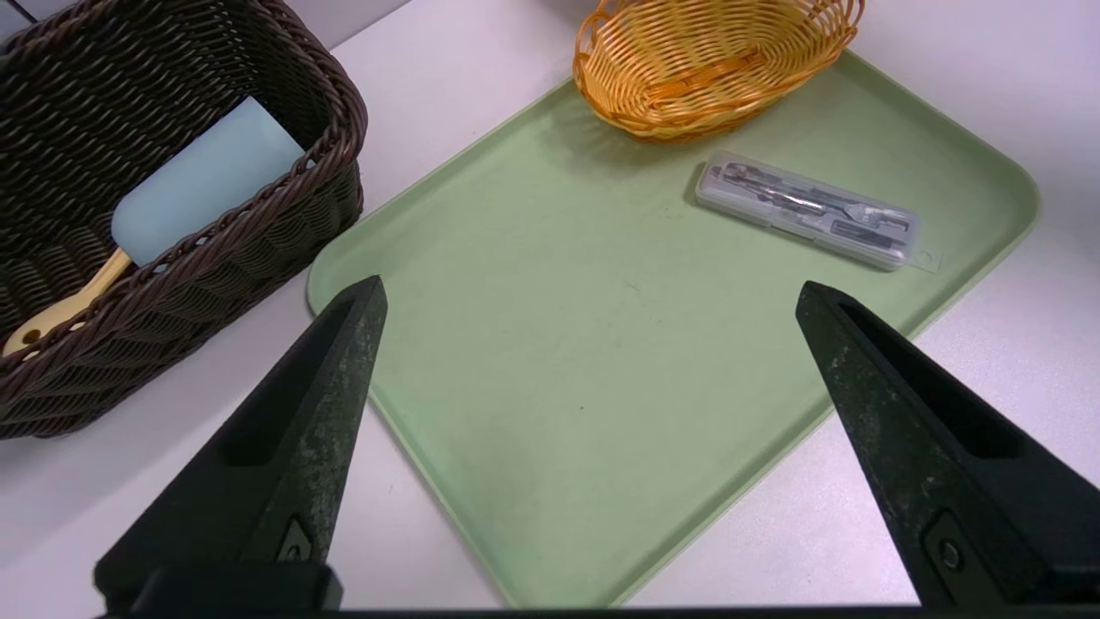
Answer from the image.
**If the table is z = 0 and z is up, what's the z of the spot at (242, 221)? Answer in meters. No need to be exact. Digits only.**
0.10

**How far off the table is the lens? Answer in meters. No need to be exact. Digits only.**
0.31

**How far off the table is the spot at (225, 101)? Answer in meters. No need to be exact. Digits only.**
0.03

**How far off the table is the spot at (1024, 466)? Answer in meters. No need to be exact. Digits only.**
0.23

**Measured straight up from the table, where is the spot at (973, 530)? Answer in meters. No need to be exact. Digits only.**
0.23

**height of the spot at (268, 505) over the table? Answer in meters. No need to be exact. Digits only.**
0.24

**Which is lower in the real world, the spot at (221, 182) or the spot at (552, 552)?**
spot at (552, 552)

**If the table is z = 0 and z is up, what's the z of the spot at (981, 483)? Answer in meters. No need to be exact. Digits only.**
0.23

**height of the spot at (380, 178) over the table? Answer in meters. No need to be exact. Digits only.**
0.00

